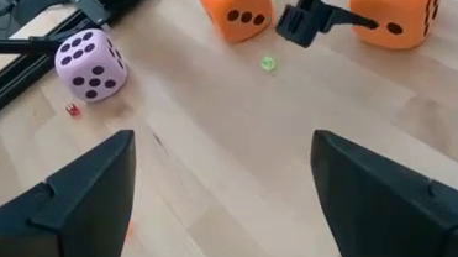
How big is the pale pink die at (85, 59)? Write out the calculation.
Physical span ≈ 10.6 cm
Edges: (70, 37), (110, 96)
Span in pixels = √((110 − 70)² + (96 − 37)²) = 71 px
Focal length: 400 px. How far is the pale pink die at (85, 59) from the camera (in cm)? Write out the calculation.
Depth = focal length × physical span / span in pixels = 400 × 10.6 / 71 = 59.7 cm
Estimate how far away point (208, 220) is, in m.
0.431
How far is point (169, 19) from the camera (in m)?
0.675
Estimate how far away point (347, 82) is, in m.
0.474
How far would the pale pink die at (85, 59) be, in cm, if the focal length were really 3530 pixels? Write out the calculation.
Depth = focal length × physical span / span in pixels = 3530 × 10.6 / 71 = 527.0 cm
